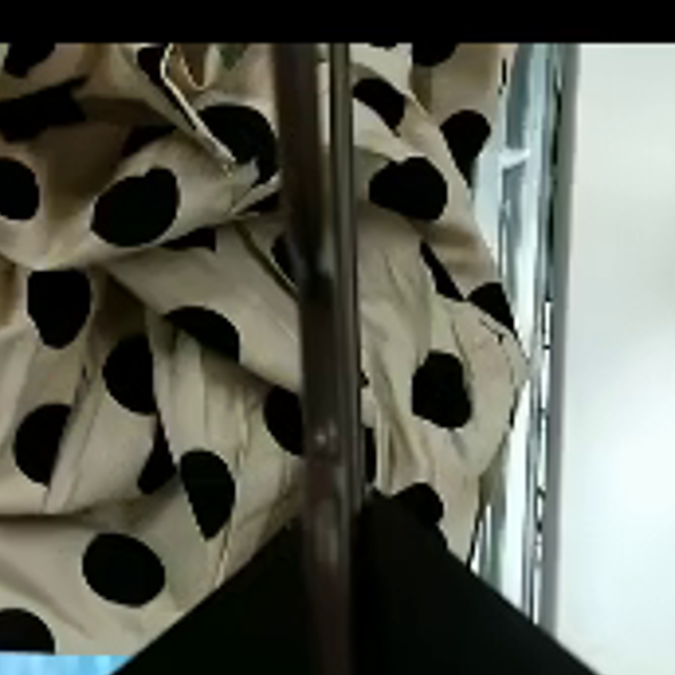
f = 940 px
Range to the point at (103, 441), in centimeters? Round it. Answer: Approximately 32 centimeters
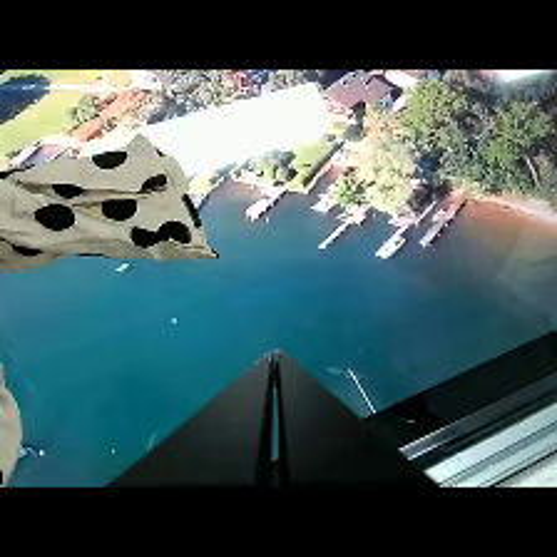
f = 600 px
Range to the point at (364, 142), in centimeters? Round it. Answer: Approximately 46 centimeters
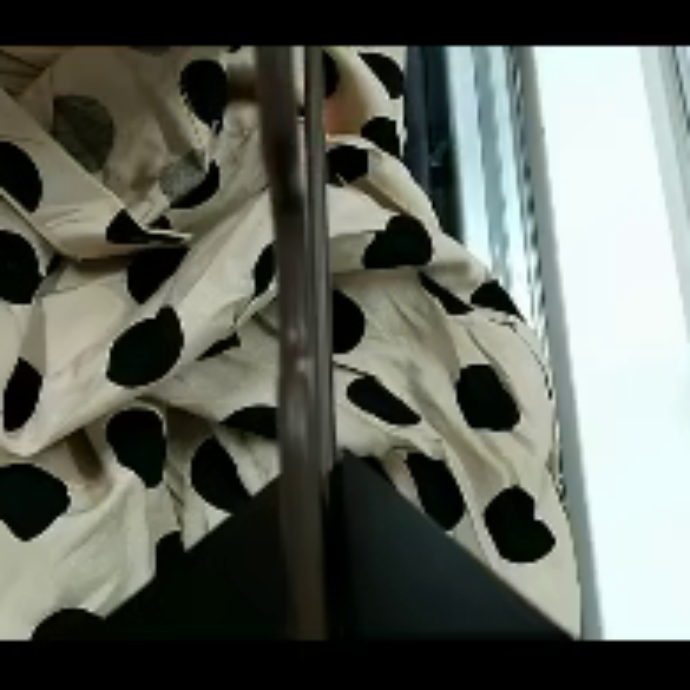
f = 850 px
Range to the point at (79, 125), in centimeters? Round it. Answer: Approximately 28 centimeters
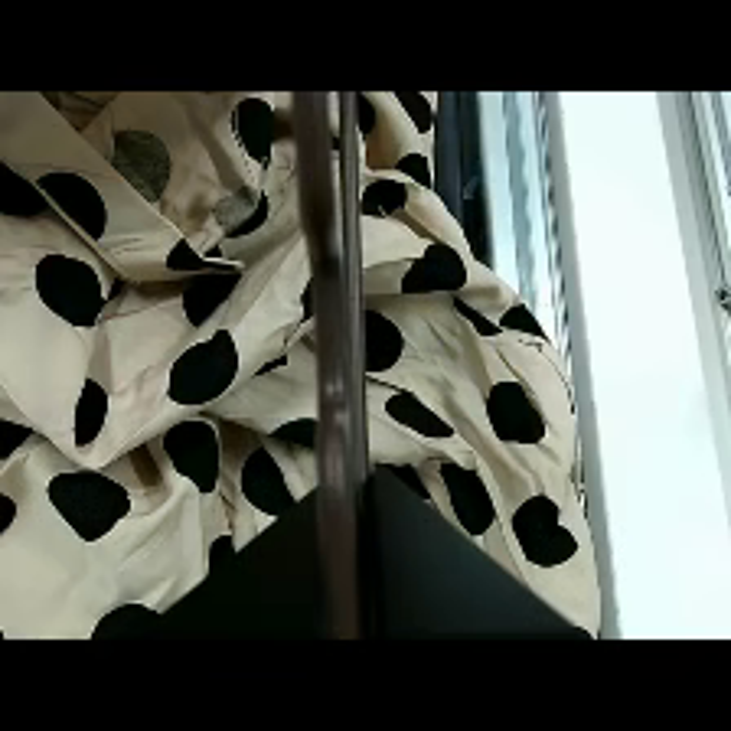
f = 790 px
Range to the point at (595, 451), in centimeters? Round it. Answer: Approximately 34 centimeters
